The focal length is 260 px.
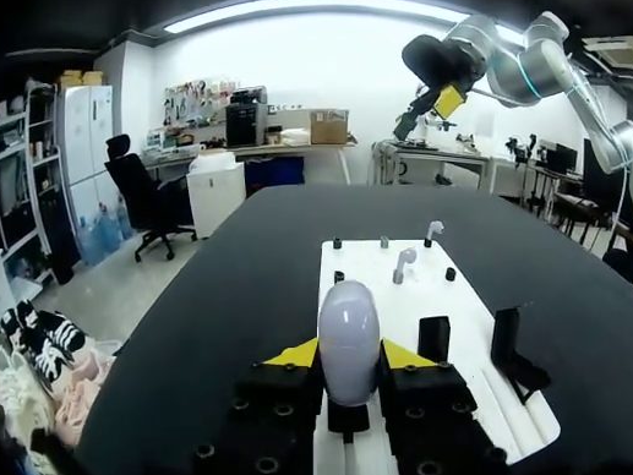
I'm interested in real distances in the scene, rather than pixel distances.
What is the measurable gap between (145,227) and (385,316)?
7.647 ft

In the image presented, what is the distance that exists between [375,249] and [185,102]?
141.20 inches

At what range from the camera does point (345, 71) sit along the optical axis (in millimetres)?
2558

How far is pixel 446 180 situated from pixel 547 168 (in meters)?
1.29

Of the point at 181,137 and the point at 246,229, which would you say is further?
the point at 181,137

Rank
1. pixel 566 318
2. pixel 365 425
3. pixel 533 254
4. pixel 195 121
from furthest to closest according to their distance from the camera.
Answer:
1. pixel 195 121
2. pixel 533 254
3. pixel 566 318
4. pixel 365 425

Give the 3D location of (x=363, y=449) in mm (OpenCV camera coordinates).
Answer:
(21, 118, 106)

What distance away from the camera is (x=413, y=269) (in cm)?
27.3

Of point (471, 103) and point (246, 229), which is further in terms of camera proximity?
point (471, 103)

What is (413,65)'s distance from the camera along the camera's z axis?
0.31m

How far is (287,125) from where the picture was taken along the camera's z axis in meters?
2.78

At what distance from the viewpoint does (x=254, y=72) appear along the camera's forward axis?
263.2cm

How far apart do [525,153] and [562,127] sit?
55.87 inches

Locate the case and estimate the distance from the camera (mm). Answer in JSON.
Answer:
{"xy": [348, 337], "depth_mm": 93}

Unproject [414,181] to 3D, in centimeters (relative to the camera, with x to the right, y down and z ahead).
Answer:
(119.4, -70.0, 298.2)

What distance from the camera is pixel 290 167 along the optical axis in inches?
110.10

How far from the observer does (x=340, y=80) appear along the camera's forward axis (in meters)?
2.60

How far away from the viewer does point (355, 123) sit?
2779 millimetres
